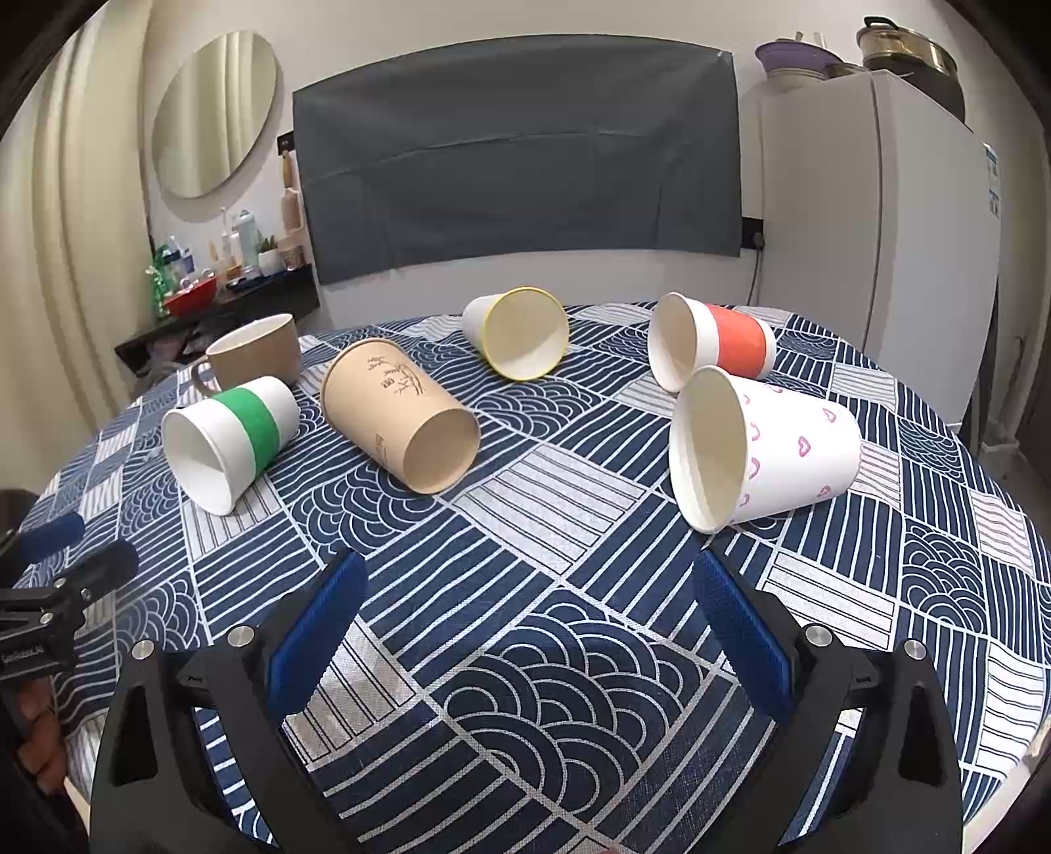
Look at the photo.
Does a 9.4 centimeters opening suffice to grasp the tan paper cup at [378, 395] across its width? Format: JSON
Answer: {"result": true}
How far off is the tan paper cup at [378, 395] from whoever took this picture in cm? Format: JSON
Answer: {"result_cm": 20.1}
